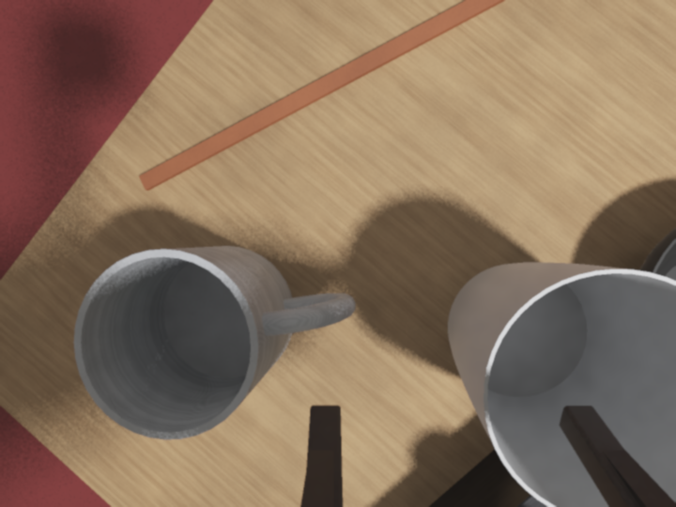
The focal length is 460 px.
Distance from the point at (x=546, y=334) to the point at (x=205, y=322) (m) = 0.18 m
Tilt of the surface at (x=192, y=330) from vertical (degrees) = 90°
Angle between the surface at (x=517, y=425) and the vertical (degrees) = 3°
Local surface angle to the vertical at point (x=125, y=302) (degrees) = 0°
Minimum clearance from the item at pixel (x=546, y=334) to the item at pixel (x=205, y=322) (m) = 0.05 m
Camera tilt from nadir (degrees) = 6°
